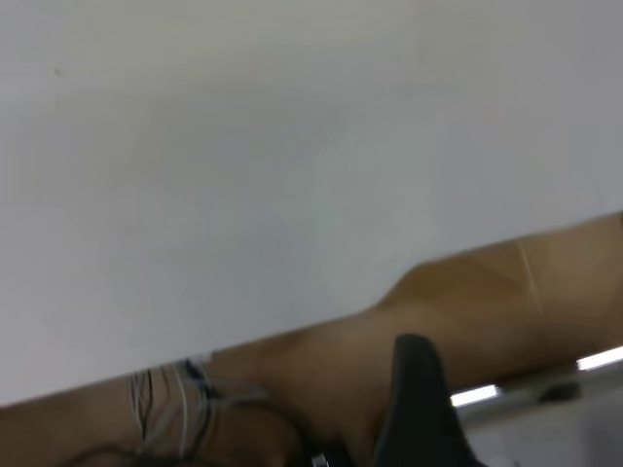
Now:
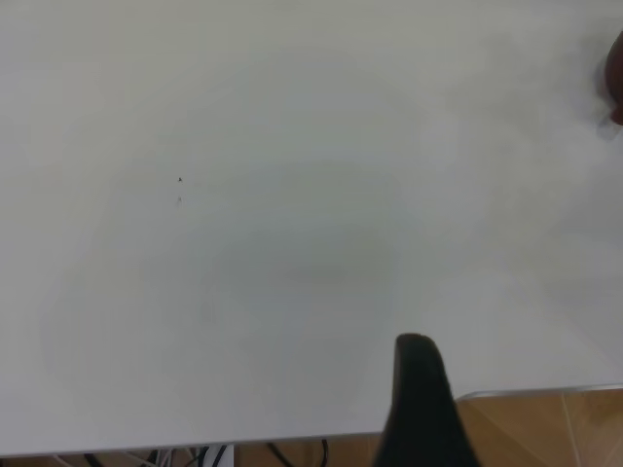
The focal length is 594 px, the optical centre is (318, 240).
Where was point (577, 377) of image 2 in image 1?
[523, 227]
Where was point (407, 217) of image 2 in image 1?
[330, 83]
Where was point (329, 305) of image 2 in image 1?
[262, 198]
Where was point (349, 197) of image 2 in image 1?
[262, 68]
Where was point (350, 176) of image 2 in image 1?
[259, 43]
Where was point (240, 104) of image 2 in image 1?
out of view
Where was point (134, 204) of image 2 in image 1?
[14, 119]
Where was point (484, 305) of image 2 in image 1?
[424, 169]
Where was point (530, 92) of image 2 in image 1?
out of view
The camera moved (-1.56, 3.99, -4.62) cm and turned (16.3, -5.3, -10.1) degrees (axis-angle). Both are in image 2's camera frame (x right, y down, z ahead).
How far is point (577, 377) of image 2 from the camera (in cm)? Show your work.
Match in image 1: (523, 227)
Lens distortion: small
With the camera's turn undone = (523, 227) rotated by (-16.3, 5.3, 10.1) degrees = (581, 447)
Disparity in y = 447 − 377 = 70 px
Pixels from centre = 447 − 240 = 207 px
Depth = (focal length × move down − pixels from centre × move ahead) / disparity = (594 × 3.99 − 207 × (-4.62)) / 70 = (2370.06 − (-956.34)) / 70 = 3326.4 / 70 = 47.5 cm
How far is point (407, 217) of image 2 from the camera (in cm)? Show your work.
Match in image 1: (330, 83)
Lens distortion: small
With the camera's turn undone = (330, 83) rotated by (-16.3, 5.3, 10.1) degrees = (396, 263)
Disparity in y = 263 − 217 = 46 px
Pixels from centre = 263 − 240 = 23 px
Depth = (focal length × move down − pixels from centre × move ahead) / disparity = (594 × 3.99 − 23 × (-4.62)) / 46 = (2370.06 − (-106.26)) / 46 = 2476.32 / 46 = 53.8 cm
